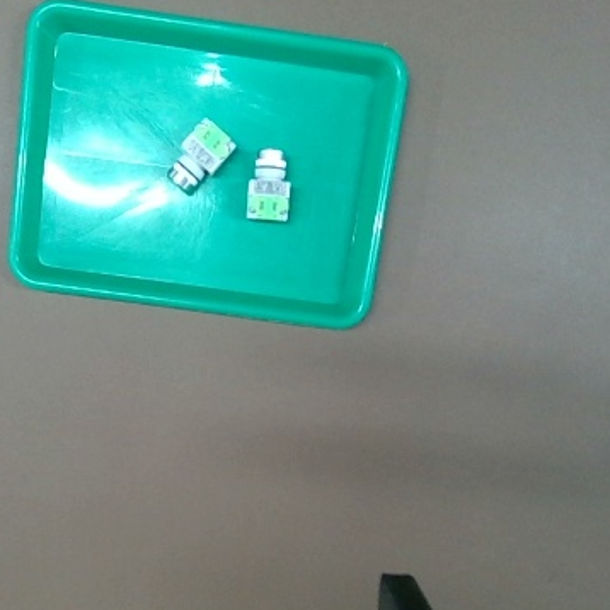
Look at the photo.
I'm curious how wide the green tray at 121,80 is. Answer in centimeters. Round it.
34
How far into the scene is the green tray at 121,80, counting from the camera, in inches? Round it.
24
